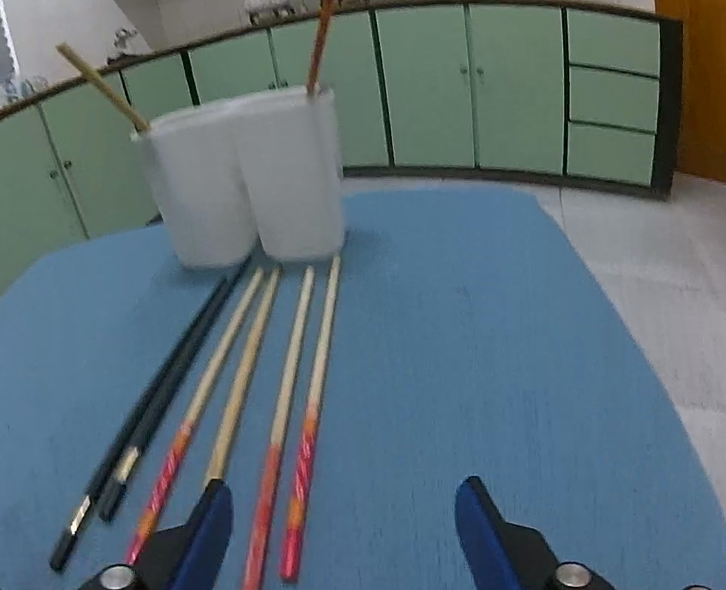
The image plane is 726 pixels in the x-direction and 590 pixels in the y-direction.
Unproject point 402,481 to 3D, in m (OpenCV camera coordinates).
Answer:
(0.017, 0.075, 0.176)

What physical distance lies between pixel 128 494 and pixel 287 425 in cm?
8.5

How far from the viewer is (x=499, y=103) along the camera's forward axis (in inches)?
64.64

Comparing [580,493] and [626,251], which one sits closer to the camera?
[580,493]

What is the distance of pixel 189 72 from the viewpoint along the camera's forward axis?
194.1cm

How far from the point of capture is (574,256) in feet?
1.030

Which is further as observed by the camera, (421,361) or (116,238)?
(116,238)

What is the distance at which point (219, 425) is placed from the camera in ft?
0.705

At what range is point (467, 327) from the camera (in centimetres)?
25.7

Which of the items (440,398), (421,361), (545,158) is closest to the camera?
(440,398)

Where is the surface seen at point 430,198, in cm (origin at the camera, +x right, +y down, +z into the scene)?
(6.3, -9.2, 42.7)

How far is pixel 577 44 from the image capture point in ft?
4.578

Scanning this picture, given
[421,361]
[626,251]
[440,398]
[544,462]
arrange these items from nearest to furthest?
[544,462] → [440,398] → [421,361] → [626,251]

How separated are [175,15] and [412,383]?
9.727ft

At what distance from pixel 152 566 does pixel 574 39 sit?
6.077 ft

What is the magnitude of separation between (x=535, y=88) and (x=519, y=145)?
0.816 ft

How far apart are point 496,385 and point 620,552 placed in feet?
0.333

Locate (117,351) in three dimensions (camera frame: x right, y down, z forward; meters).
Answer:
(-0.165, 0.034, 0.280)

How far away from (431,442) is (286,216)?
0.199 meters

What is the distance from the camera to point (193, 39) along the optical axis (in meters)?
2.365

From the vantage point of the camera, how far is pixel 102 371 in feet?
0.867

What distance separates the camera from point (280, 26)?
1721mm

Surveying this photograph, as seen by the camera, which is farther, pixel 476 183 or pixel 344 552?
pixel 476 183
